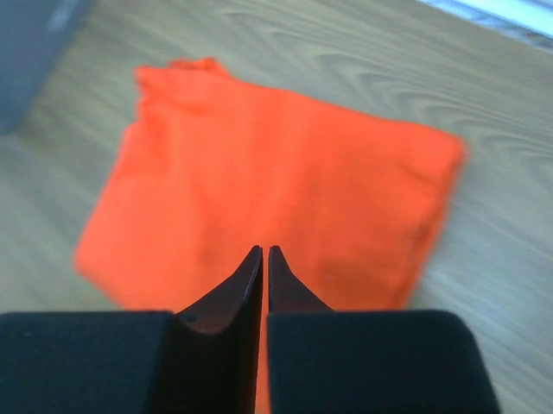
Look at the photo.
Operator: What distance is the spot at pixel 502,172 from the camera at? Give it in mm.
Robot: The spot at pixel 502,172 sits about 206 millimetres away.
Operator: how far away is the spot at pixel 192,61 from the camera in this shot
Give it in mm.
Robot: 290 millimetres, roughly.
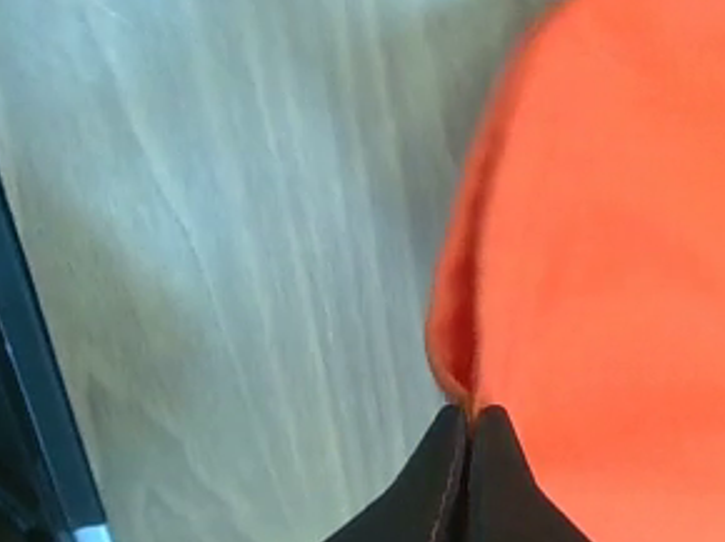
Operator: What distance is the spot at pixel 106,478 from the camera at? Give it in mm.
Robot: The spot at pixel 106,478 sits about 294 millimetres away.
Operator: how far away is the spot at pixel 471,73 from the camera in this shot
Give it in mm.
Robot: 242 millimetres, roughly.
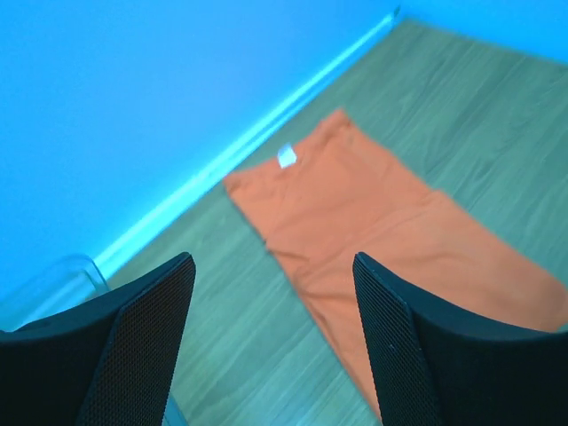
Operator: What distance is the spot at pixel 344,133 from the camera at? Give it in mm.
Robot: The spot at pixel 344,133 sits about 558 millimetres away.
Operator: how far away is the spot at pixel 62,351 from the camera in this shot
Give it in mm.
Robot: 64 millimetres, roughly.
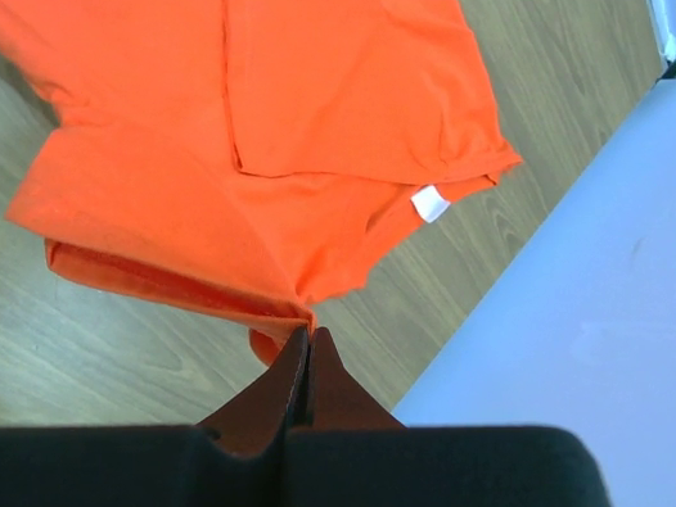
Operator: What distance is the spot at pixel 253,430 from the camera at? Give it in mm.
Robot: The spot at pixel 253,430 sits about 76 millimetres away.
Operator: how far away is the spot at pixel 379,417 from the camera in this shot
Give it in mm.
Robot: 82 millimetres, roughly.
